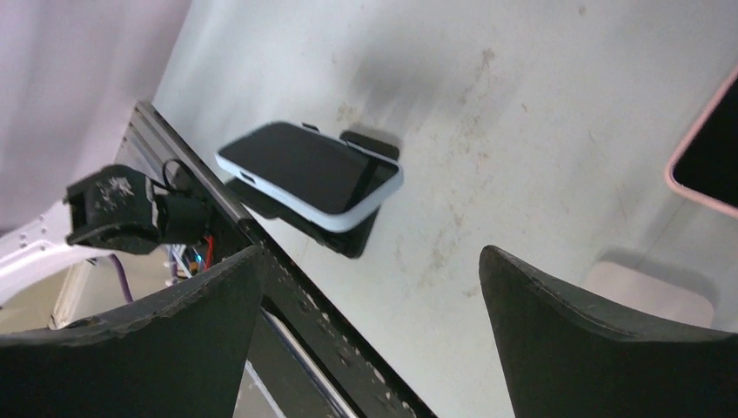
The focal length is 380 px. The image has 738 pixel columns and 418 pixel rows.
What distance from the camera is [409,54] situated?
350 millimetres

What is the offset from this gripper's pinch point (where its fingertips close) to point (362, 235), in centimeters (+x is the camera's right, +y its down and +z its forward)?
(-0.9, 0.7, 20.6)

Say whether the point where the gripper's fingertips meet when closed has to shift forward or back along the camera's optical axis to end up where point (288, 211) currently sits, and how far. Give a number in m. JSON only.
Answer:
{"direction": "forward", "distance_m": 0.112}

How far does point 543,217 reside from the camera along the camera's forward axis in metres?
0.273

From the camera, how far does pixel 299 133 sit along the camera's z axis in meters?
0.318

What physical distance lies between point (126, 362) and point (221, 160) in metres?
0.250

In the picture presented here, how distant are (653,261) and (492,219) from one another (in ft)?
0.346

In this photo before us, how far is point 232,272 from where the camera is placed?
118mm

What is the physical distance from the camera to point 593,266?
9.93 inches

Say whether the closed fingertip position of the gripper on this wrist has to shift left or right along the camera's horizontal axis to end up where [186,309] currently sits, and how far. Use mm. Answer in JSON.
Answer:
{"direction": "left", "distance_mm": 44}

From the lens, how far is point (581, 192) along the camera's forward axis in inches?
10.25

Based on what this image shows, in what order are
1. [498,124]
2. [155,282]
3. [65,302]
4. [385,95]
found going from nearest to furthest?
[498,124]
[385,95]
[155,282]
[65,302]

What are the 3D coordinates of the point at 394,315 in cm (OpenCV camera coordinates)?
(2.0, 9.5, 33.5)

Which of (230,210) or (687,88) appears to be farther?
(230,210)

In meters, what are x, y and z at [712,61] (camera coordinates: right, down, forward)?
(0.208, -0.091, 0.227)

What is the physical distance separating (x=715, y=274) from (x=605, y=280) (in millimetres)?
56

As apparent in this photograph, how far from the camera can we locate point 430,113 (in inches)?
13.07

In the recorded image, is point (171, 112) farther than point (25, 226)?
Yes

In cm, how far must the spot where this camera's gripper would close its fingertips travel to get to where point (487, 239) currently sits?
17.1

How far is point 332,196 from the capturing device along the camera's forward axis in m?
0.246

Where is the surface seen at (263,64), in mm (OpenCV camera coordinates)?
(-137, -182, 469)

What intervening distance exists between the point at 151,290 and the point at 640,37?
2.161 feet

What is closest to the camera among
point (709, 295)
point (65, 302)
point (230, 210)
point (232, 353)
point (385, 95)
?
point (232, 353)

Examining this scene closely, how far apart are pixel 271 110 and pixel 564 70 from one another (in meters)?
0.319

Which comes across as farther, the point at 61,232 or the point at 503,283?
the point at 61,232

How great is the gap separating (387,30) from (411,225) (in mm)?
193

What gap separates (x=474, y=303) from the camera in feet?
0.970
